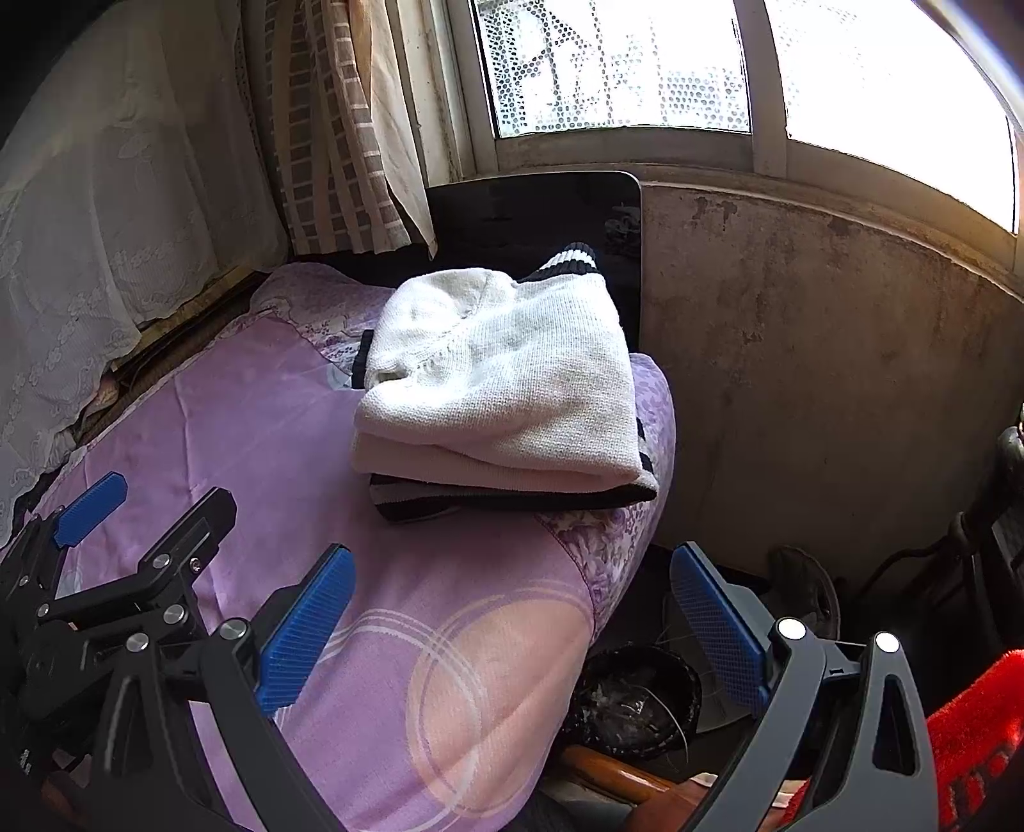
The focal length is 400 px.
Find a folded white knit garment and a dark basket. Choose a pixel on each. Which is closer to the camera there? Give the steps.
Folded white knit garment: pixel (506, 391), depth ≈ 20.1 cm
Dark basket: pixel (634, 698), depth ≈ 60.0 cm
Depths: 20.1 < 60.0
Closer: folded white knit garment
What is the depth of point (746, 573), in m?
0.727
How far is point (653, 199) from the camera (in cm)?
44.0
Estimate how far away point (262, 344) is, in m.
0.516
